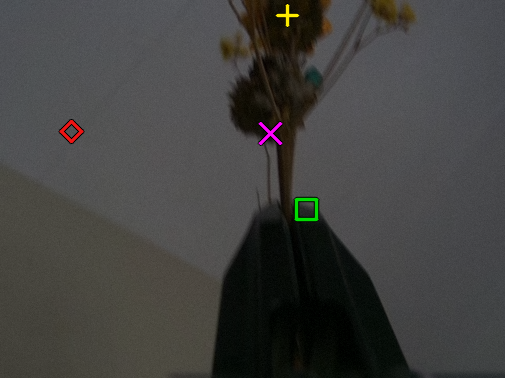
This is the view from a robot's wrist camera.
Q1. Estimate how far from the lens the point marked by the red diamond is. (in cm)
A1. 43.6

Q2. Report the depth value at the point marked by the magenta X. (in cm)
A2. 10.4

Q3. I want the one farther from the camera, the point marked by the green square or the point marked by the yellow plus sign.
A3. point marked by the yellow plus sign

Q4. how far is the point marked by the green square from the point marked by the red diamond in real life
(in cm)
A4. 45.2

